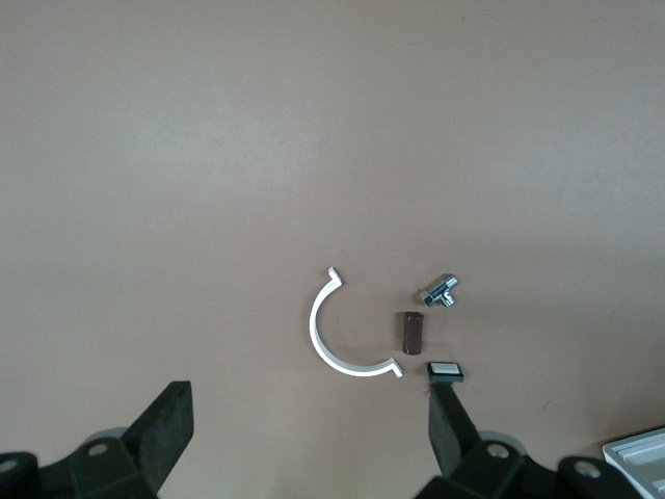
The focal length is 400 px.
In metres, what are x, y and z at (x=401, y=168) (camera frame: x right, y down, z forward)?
(0.097, -0.126, 0.597)

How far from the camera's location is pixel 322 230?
0.616 m

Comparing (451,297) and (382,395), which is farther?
(382,395)

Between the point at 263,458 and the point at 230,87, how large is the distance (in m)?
0.600

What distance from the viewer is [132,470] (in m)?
0.098

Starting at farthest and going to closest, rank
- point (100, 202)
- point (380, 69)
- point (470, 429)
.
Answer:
point (100, 202)
point (380, 69)
point (470, 429)

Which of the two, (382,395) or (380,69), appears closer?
(380,69)

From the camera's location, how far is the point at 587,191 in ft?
1.938

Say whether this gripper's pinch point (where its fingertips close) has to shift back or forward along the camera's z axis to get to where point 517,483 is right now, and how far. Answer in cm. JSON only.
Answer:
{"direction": "back", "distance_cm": 6.8}

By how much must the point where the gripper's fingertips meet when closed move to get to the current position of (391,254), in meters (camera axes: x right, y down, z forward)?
(0.095, -0.062, 0.453)

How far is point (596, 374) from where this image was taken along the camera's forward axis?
634 mm

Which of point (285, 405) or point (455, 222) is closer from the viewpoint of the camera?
point (455, 222)

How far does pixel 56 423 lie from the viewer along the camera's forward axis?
0.686 metres

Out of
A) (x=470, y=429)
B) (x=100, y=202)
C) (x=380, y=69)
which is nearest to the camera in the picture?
(x=470, y=429)

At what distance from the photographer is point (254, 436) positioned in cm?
67.4

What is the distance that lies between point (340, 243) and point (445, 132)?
0.737 feet

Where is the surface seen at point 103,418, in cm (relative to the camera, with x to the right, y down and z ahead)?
(-39.7, 28.1, 68.1)

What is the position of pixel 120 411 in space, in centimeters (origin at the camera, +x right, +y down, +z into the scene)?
(-36.6, 26.7, 67.8)

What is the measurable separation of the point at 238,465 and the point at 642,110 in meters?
0.836

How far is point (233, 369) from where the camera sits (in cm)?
65.7

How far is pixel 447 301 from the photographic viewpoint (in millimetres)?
608

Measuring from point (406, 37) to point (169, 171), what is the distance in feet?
1.310

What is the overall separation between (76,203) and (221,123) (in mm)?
264

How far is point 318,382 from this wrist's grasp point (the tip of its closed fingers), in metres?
0.512

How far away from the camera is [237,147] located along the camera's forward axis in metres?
0.602

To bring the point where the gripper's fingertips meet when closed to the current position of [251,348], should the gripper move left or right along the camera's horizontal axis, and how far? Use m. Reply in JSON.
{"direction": "left", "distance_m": 0.125}

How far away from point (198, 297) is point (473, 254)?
434 millimetres
